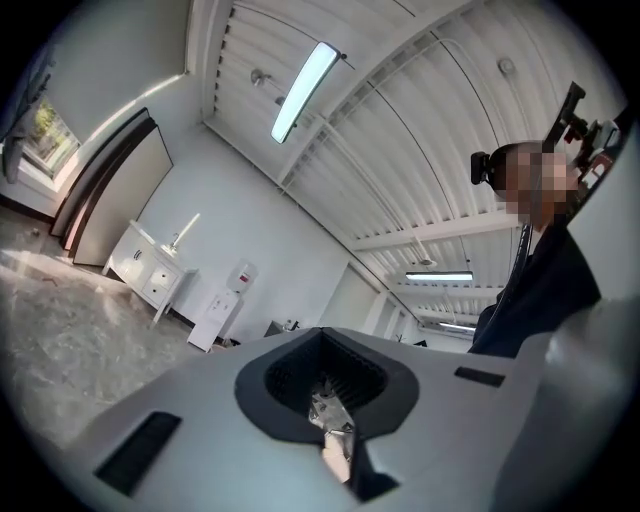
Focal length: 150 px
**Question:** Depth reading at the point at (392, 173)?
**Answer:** 1.66 metres.

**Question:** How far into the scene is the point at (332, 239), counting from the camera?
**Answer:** 3.34 metres.

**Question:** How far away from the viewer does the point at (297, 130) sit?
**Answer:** 1.71 metres.

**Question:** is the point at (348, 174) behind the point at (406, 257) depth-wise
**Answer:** No.

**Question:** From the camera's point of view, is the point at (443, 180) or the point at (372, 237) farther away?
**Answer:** The point at (372, 237).

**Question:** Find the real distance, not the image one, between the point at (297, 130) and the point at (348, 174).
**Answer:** 0.95 metres.

